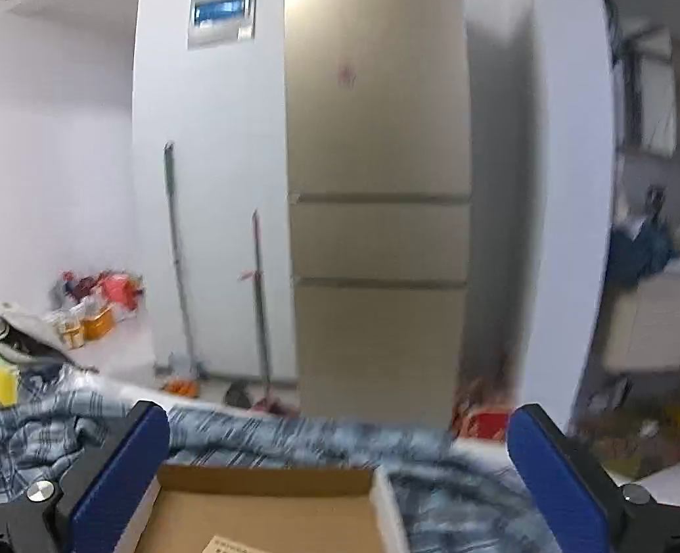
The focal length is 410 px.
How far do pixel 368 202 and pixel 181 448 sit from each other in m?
0.848

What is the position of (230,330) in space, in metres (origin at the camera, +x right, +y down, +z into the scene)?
(-0.517, 0.254, 1.858)

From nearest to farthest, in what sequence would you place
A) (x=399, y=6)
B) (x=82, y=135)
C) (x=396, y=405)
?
1. (x=399, y=6)
2. (x=396, y=405)
3. (x=82, y=135)

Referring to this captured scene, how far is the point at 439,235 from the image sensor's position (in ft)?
3.654

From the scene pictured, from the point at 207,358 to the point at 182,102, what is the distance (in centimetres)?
123.9

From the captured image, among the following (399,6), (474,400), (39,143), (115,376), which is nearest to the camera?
(399,6)

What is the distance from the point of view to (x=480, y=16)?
1332mm

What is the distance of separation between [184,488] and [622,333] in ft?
4.639

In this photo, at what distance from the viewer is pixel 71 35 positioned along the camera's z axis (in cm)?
221.8

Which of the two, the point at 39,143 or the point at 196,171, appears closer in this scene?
the point at 196,171

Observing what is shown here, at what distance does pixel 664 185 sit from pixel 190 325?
7.668 feet

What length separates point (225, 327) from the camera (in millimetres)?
1860

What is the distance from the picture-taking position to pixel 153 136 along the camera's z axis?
1667 millimetres

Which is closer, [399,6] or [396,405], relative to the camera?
[399,6]

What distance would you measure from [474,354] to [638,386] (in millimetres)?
976

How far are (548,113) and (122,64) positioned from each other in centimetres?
341.0

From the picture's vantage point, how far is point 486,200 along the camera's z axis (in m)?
1.522

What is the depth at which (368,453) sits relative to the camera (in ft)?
1.412

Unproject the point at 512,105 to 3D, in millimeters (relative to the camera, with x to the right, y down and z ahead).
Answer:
(675, -671, 1377)

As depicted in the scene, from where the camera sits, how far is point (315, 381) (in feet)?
4.247

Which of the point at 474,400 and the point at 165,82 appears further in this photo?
the point at 165,82

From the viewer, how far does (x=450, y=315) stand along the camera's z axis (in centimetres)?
116.7

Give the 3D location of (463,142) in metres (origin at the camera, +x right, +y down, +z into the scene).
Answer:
(0.340, -0.370, 1.036)
